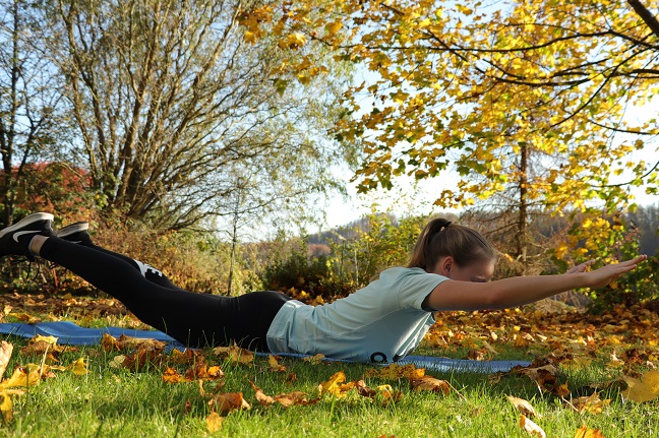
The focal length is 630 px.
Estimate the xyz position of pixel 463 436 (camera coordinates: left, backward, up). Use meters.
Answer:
(-0.35, -1.66, -0.57)

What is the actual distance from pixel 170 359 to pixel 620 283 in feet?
24.6

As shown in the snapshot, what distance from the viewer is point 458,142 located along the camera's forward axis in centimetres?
671

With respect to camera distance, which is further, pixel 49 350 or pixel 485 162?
pixel 485 162

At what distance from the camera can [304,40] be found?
630 cm

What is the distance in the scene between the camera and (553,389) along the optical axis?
2.55 meters

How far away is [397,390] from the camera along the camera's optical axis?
2.15 metres

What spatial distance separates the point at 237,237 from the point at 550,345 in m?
10.4

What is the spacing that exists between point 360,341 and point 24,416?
1.83 meters

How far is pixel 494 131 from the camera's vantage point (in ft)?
22.5

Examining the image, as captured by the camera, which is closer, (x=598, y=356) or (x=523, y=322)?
(x=598, y=356)

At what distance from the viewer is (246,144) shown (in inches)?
578

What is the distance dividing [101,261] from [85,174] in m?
9.27

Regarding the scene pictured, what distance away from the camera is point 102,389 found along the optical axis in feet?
6.53

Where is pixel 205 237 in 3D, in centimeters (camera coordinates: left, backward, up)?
(277, -1437, -41)

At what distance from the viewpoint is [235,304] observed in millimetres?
3483

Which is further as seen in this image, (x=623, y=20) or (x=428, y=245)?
(x=623, y=20)

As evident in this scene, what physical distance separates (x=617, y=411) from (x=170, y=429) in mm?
1479

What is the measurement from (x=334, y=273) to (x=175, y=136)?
211 inches

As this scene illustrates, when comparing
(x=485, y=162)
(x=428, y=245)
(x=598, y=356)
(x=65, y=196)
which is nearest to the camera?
(x=428, y=245)

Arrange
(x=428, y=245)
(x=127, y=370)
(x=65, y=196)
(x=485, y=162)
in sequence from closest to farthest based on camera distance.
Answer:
(x=127, y=370)
(x=428, y=245)
(x=485, y=162)
(x=65, y=196)

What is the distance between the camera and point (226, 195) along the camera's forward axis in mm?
14594

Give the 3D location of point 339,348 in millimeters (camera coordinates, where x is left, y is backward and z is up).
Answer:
(-51, -3238, -659)
